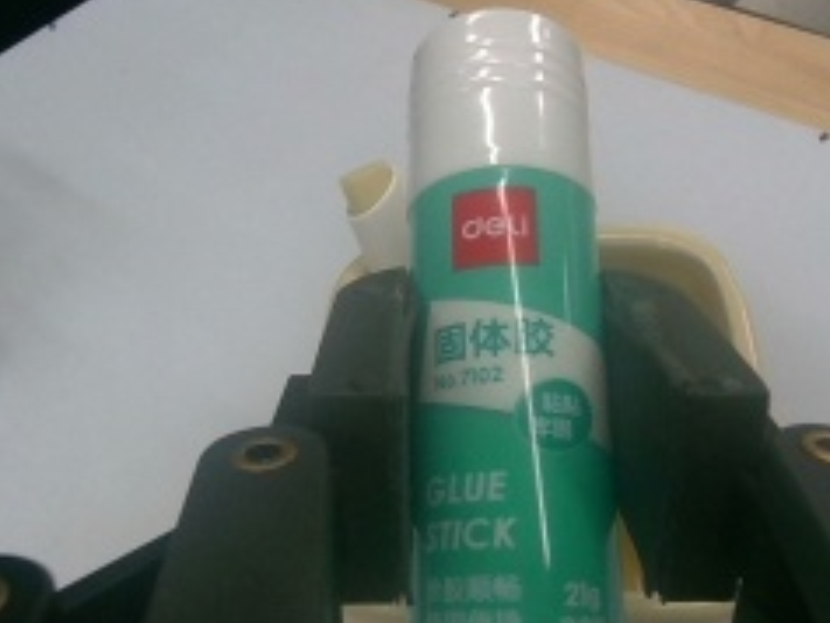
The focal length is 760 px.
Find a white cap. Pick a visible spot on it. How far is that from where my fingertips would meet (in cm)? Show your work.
Where the fingertips would meet: at (511, 383), depth ≈ 11.2 cm
White cap: at (499, 68), depth ≈ 11.2 cm
Forward = object depth − fingertip depth = 11.2 − 11.2 = 0.0 cm
Right of the fingertips ≈ -0.2 cm
Down from the fingertips ≈ -4.6 cm
Straight-line distance = √(forward² + right² + down²) = √(0.0² + (-0.2)² + (-4.6)²) = 4.6 cm
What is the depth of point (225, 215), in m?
0.333
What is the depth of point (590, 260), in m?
0.103
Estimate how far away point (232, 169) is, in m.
0.350
